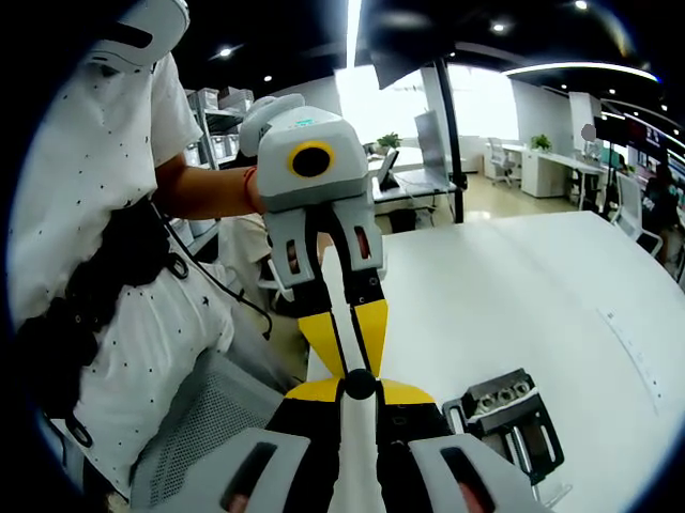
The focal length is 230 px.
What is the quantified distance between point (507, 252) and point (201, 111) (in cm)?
222.8

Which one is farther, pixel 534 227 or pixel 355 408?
pixel 534 227

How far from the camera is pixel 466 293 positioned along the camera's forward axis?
0.402m

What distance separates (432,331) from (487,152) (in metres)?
4.564

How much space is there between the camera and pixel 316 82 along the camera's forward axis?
3.103 meters

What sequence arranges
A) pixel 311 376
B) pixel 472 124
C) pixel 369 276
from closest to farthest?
pixel 369 276
pixel 311 376
pixel 472 124

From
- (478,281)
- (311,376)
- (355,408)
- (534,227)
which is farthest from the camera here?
(534,227)

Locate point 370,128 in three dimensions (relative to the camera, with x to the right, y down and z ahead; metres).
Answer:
(0.328, -2.643, 3.613)

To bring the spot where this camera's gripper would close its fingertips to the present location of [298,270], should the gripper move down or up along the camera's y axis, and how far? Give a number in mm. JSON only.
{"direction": "up", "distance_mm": 62}

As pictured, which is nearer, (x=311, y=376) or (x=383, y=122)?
(x=311, y=376)

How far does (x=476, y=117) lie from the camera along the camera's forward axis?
10.582ft

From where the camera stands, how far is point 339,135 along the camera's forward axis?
0.115m

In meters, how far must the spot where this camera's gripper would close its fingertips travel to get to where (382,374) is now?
0.202

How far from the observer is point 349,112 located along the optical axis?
3459 millimetres

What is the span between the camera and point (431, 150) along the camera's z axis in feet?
2.271

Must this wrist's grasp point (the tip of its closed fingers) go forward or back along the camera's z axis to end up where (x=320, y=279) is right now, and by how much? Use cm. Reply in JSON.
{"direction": "forward", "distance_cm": 2.3}

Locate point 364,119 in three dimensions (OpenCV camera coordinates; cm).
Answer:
(20.8, -280.9, 351.6)

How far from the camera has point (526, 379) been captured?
7.55 inches

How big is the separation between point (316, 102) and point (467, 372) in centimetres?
457.9

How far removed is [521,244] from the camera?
1.627 ft

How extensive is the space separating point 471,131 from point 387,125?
170.1cm

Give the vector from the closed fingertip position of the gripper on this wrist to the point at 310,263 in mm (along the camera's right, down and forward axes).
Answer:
(-32, -67, 22)

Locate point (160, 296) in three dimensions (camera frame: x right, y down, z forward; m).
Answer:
(-0.178, 0.023, 0.152)

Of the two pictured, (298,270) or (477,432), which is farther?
(477,432)

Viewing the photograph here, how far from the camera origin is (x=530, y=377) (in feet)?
0.713

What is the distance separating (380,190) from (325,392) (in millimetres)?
733

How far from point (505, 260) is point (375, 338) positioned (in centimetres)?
48.3
